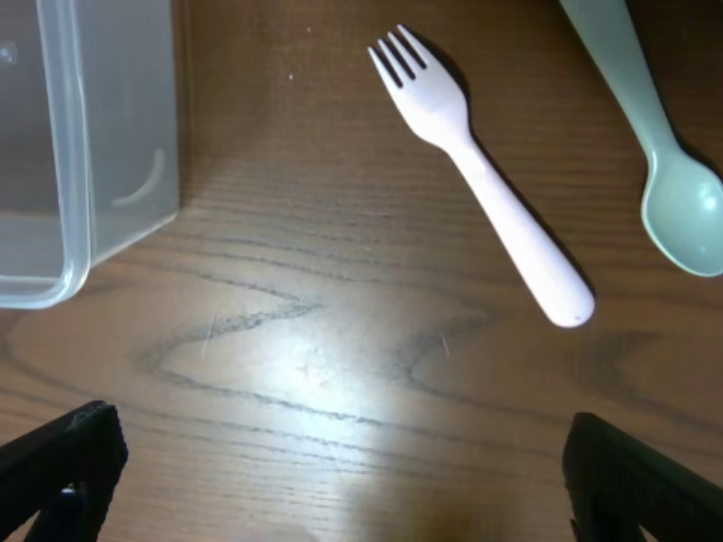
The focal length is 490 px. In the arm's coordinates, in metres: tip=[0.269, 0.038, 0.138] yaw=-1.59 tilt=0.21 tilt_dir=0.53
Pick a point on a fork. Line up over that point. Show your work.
Fork: pixel (419, 82)
Going straight down, the gripper lands at: (372, 265)
Gap right in the picture ≈ 0.018 m
Gap up in the picture ≈ 0.083 m
Picture right, in the arm's axes = (cos(yaw), sin(yaw)) = (cos(-1.59), sin(-1.59)) = (-0.019, -1.000)
Picture up, in the arm's axes = (-sin(yaw), cos(yaw)) = (1.000, -0.019)
Move = gap right · picture right + gap up · picture up = 0.018 · (-0.019, -1.000) + 0.083 · (1.000, -0.019) = (0.083, -0.020) m
Target = tip + move = (0.269, 0.038) + (0.083, -0.020) = (0.352, 0.018) m
Length of the move = √(0.083² + (-0.020)²) = 0.085 m
Already lined up (within 0.02 m)? 0.085 ≥ 0.02, so no
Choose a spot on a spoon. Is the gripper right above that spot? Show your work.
Spoon: pixel (687, 208)
Going straight down, the gripper lands at: (372, 265)
Gap right in the picture ≈ 0.133 m
Gap up in the picture ≈ 0.032 m
Picture right, in the arm's axes = (cos(yaw), sin(yaw)) = (cos(-1.59), sin(-1.59)) = (-0.019, -1.000)
Picture up, in the arm's axes = (-sin(yaw), cos(yaw)) = (1.000, -0.019)
Move = gap right · picture right + gap up · picture up = 0.133 · (-0.019, -1.000) + 0.032 · (1.000, -0.019) = (0.029, -0.134) m
Target = tip + move = (0.269, 0.038) + (0.029, -0.134) = (0.298, -0.096) m
Length of the move = √(0.029² + (-0.134)²) = 0.137 m
Lined up (within 0.02 m)? 0.137 ≥ 0.02, so no
